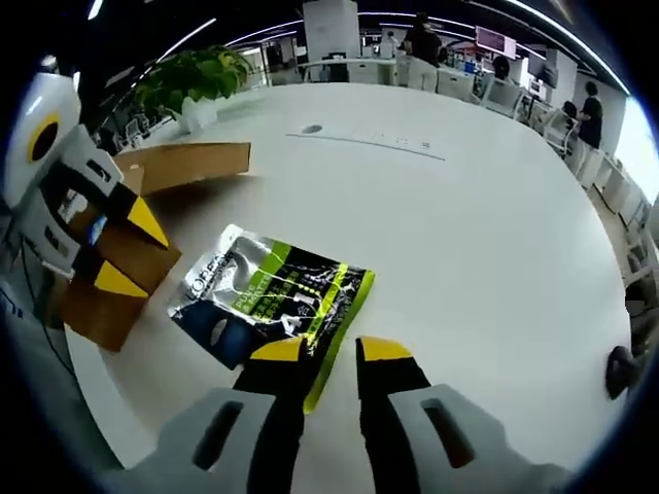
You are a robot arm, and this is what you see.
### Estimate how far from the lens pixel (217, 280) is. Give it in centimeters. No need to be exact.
18 centimeters

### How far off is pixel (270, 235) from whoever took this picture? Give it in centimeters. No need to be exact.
21 centimeters

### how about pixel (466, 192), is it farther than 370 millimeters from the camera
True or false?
false

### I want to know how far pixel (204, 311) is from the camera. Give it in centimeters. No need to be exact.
16 centimeters

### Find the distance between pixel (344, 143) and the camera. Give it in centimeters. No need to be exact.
33 centimeters

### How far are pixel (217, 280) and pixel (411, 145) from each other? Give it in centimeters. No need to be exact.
33 centimeters

